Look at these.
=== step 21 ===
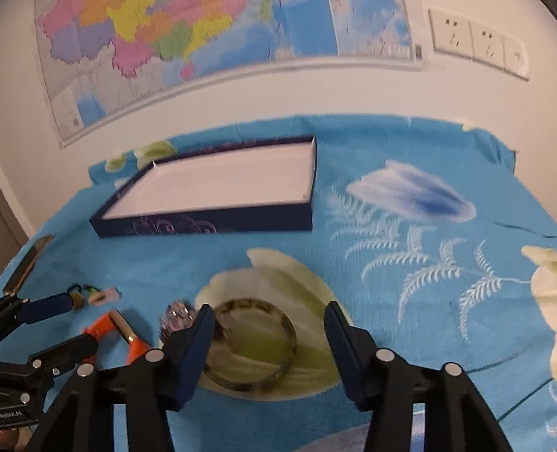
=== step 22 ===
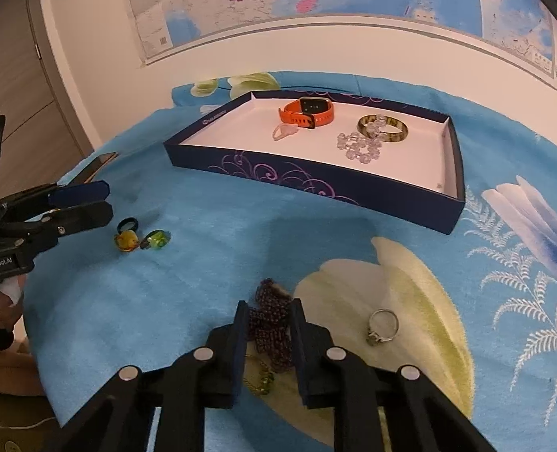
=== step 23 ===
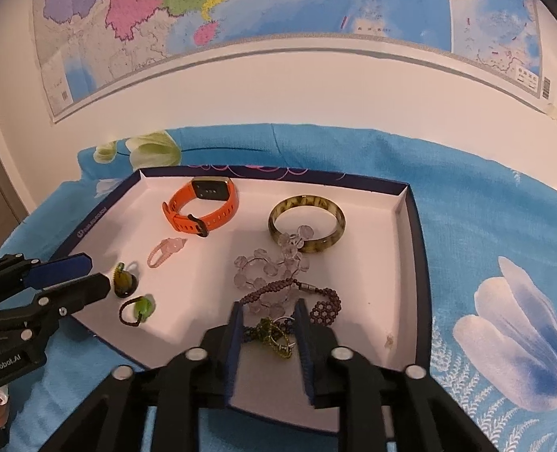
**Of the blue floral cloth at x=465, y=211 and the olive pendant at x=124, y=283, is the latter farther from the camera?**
Nope

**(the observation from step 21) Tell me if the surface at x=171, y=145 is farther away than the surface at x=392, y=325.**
Yep

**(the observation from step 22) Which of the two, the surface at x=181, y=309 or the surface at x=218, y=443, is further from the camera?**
surface at x=181, y=309

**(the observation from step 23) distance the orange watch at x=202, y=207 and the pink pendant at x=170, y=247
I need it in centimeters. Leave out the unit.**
5.6

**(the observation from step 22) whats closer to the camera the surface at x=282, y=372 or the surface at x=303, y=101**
surface at x=282, y=372

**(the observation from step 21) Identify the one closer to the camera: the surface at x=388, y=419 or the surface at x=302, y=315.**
surface at x=388, y=419

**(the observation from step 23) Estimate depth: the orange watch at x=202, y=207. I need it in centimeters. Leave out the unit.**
22.9

